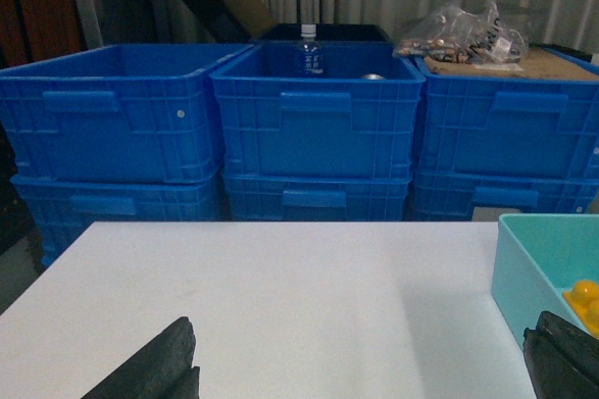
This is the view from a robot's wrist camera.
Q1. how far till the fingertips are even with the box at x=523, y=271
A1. About 24.8 cm

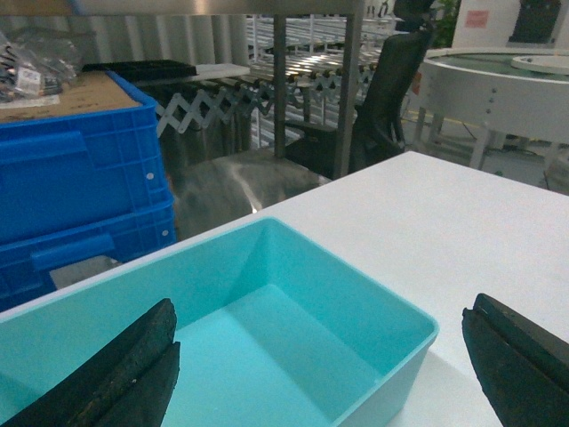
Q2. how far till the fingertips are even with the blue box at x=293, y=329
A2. About 21.8 cm

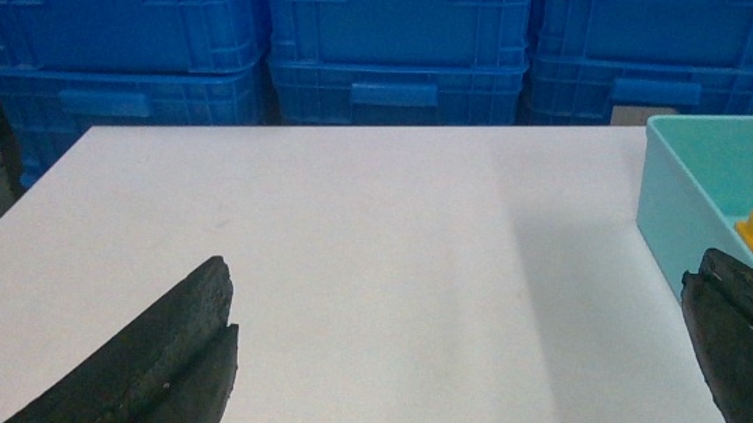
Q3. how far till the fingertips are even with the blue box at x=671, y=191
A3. About 26.3 cm

